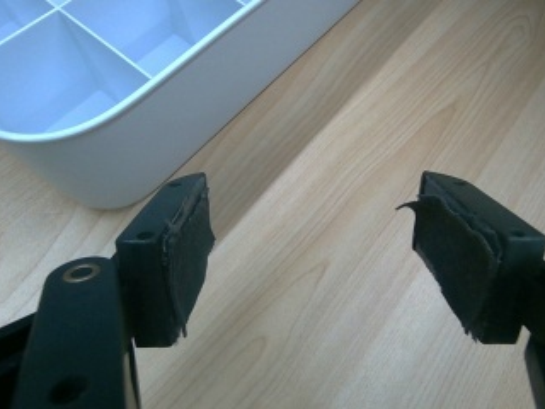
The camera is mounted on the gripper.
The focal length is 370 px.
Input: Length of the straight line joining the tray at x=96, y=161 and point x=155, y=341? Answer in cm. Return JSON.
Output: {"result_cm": 8.8}
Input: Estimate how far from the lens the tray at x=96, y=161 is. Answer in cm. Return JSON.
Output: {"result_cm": 14.2}
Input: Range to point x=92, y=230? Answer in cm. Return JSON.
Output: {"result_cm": 19.1}
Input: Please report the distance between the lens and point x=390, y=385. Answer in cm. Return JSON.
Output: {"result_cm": 17.4}
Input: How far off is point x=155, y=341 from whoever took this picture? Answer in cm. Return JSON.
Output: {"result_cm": 8.0}
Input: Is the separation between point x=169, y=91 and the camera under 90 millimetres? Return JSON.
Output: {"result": false}
